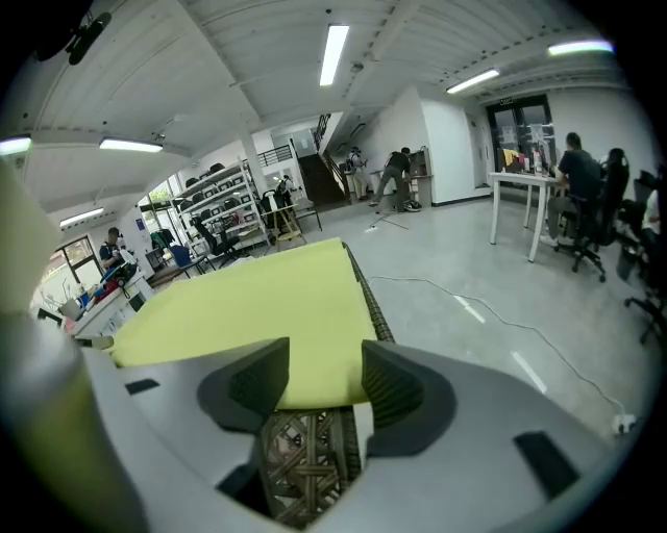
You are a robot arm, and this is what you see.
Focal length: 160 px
What distance separates the surface at (347, 129) from the camera?
Answer:
The estimated depth of the surface at (347, 129) from the camera is 13.9 feet.
How far back from the lens is the surface at (319, 188)?
Answer:
From the look of it, the surface at (319, 188) is 19.9 feet from the camera.
What depth does the camera see the surface at (225, 197) at?
Answer:
The camera is separated from the surface at (225, 197) by 10.0 feet.
Who's closer to the camera, the surface at (248, 144) or the surface at (340, 330)?
Answer:
Looking at the surface at (248, 144) and the surface at (340, 330), what sits nearer the lens is the surface at (340, 330).
Work out how far the surface at (439, 160) is from the camera's viewpoint.
Answer:
In camera coordinates, the surface at (439, 160) has a depth of 8.2 feet.
Is distance camera to the surface at (334, 128) smaller than 9.7 feet? Write 1 for yes and 0 for no.
Answer:
0
The surface at (347, 129) is how far from the surface at (340, 330)?
Answer:
Taking depth into account, the surface at (340, 330) and the surface at (347, 129) are 20.4 feet apart.
